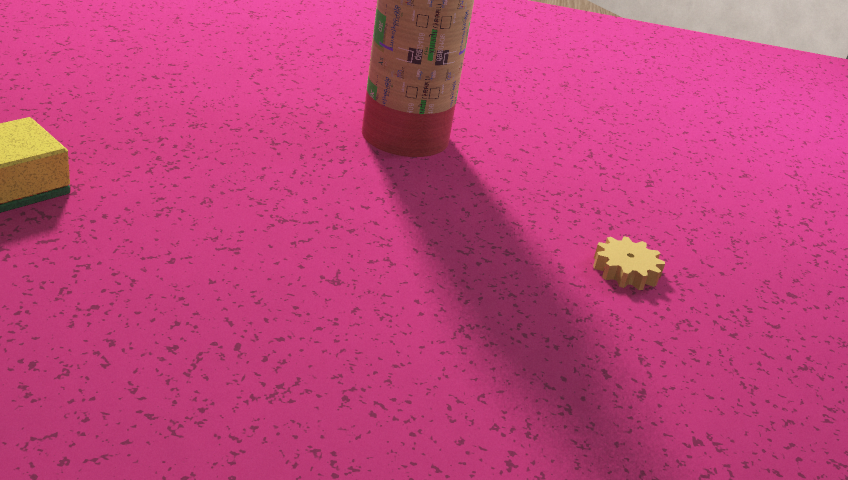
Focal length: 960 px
**Question:** Depth to the gear located at 628,263, please. I need it in centimetres.
**Answer:** 68.3 centimetres

**Question:** which one closer to camera, the spot at pixel 362,163 or the spot at pixel 464,82?
**Answer:** the spot at pixel 362,163

**Question:** How much distance separates the camera from the spot at pixel 51,127? I need it in centimetres.
**Answer:** 75.2 centimetres

**Question:** Looking at this photo, what's the depth of the spot at pixel 562,349? I need it in centimetres.
**Answer:** 61.1 centimetres

**Question:** So how far away from us is the spot at pixel 413,94 in this picture? I need it in centimetres.
**Answer:** 76.5 centimetres

**Question:** Please tell me the depth of the spot at pixel 771,122 as seen from the camera. I need it in centimetres.
**Answer:** 96.6 centimetres

**Question:** i need the depth for the spot at pixel 389,141
I need it in centimetres.
**Answer:** 79.1 centimetres

